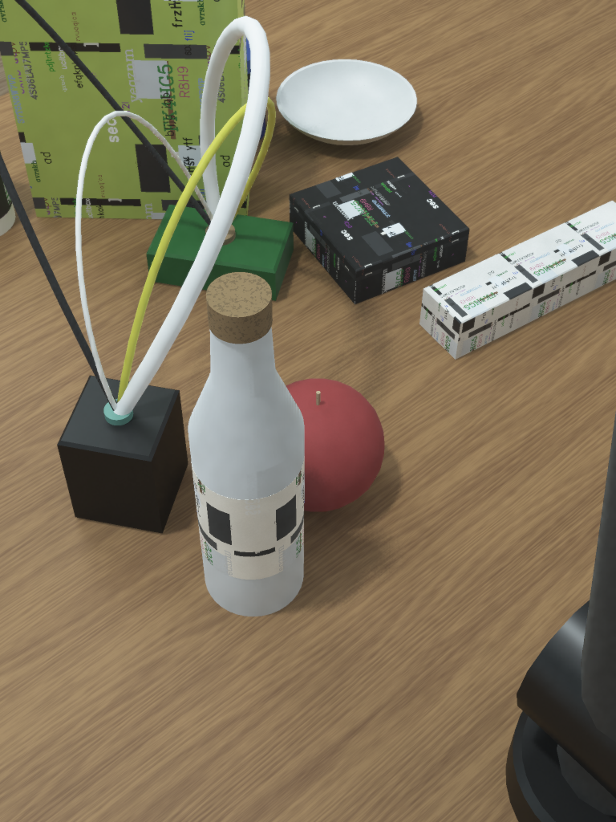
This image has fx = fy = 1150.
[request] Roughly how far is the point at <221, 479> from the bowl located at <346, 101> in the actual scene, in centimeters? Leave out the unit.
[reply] 53.8
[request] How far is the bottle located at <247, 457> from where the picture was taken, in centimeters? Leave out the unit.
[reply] 57.0
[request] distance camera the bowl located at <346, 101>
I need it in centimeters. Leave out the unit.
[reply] 101.7
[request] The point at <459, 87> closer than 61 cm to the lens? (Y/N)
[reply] N.
